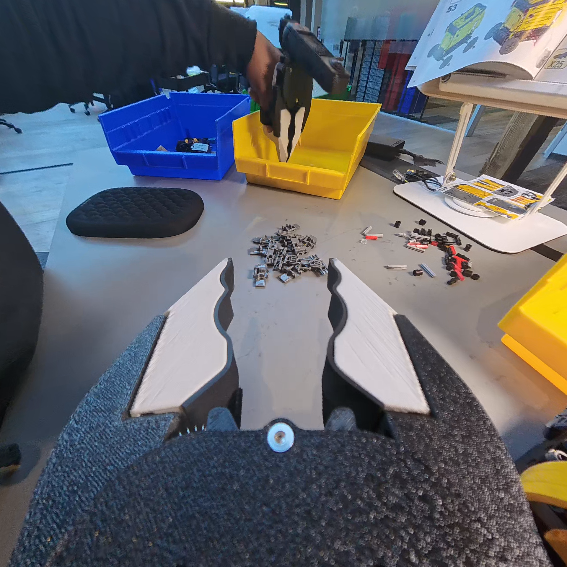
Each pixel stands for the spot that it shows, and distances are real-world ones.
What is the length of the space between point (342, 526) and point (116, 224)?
390 mm

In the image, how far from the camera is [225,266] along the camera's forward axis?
0.402 ft

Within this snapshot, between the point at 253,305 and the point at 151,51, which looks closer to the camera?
the point at 253,305

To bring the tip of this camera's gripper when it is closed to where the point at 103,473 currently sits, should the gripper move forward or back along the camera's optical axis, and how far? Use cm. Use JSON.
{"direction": "back", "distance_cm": 10.3}

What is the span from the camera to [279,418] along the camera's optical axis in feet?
0.577

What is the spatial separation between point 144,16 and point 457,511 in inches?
19.79

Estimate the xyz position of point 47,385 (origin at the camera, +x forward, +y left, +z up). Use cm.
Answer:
(19.1, 18.9, -8.2)

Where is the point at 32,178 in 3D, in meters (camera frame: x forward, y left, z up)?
(2.082, 2.201, 0.919)

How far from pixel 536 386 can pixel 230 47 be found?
546mm

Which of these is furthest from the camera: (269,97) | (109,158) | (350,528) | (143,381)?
(109,158)

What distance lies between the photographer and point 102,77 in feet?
1.052

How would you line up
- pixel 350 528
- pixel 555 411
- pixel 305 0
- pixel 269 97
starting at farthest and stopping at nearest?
pixel 305 0, pixel 269 97, pixel 555 411, pixel 350 528

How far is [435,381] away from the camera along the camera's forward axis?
0.068 metres

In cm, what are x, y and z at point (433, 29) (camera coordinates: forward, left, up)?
(34.8, -21.9, 37.2)

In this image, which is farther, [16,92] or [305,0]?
[305,0]

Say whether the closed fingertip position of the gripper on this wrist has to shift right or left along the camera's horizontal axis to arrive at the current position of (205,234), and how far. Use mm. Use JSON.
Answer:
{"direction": "left", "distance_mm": 113}

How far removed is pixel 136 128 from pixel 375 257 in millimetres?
544

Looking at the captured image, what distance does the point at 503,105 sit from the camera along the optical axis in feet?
0.976

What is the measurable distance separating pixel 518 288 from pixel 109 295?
45.9cm

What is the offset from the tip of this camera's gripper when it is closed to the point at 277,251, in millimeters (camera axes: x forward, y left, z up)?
(156, 7, 27)

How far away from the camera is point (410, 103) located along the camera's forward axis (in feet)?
13.005

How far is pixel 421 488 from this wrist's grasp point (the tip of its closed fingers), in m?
0.123

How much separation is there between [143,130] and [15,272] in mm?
436

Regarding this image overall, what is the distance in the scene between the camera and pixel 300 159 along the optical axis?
0.558 meters

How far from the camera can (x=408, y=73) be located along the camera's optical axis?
151.54 inches

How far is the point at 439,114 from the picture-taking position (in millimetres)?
4004
